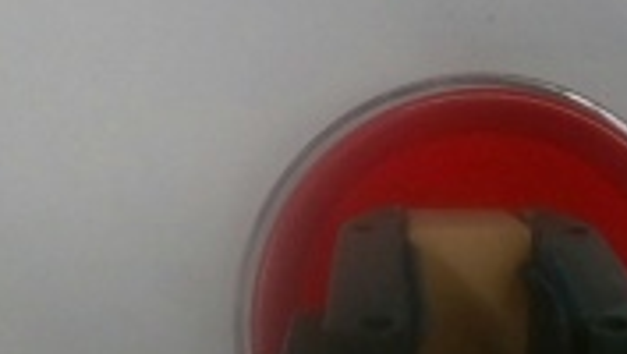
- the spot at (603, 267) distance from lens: 8.6 centimeters
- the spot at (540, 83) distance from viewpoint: 13.7 centimeters
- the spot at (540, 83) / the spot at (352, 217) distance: 4.4 centimeters
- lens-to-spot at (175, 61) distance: 13.7 centimeters
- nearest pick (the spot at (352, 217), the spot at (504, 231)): the spot at (504, 231)
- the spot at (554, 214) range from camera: 12.2 centimeters
